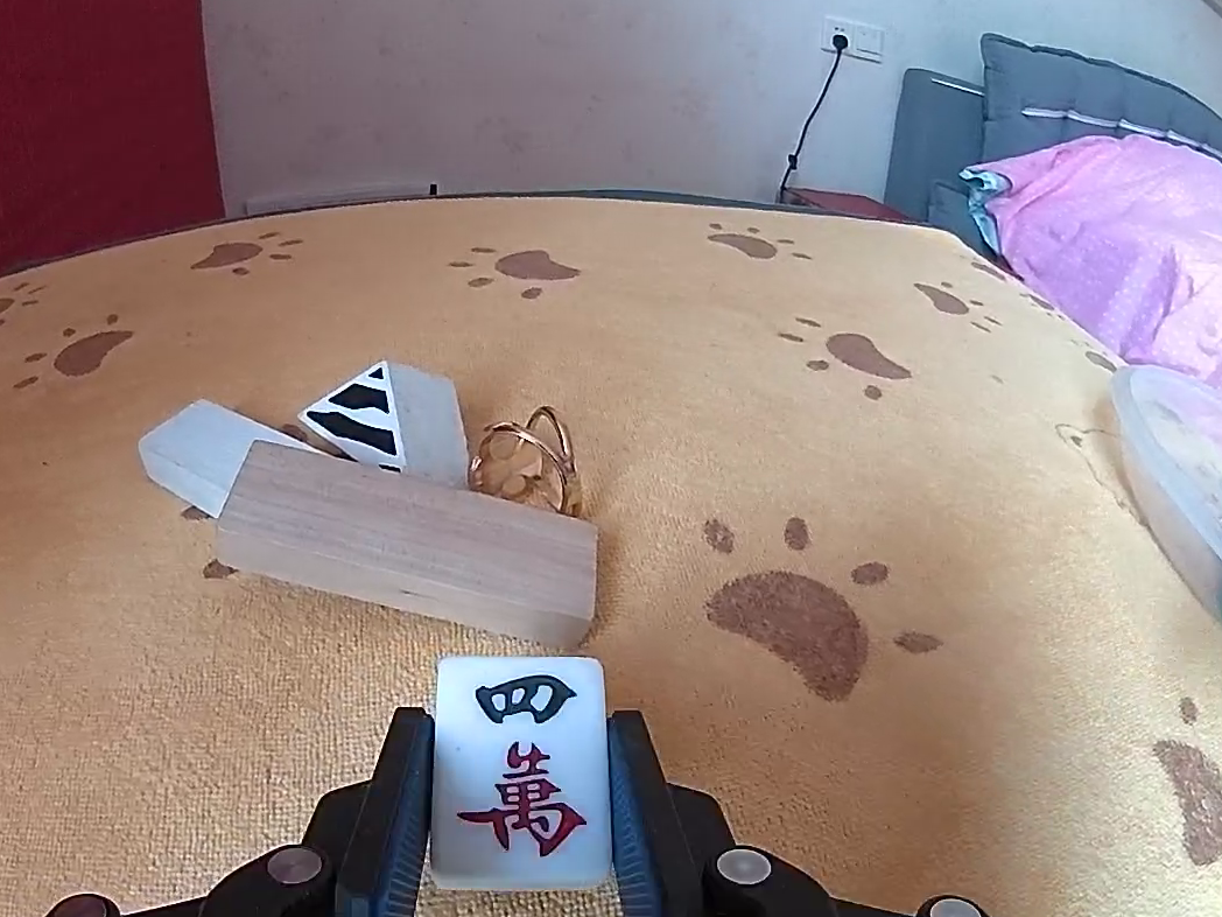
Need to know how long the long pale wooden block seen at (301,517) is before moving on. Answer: I'd say 3.5 inches.
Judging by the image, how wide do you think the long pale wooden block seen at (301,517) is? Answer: Somewhere near 1.2 inches.
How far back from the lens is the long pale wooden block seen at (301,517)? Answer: Maybe 6.3 inches.
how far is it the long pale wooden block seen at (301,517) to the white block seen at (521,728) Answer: Just about 3.0 inches.
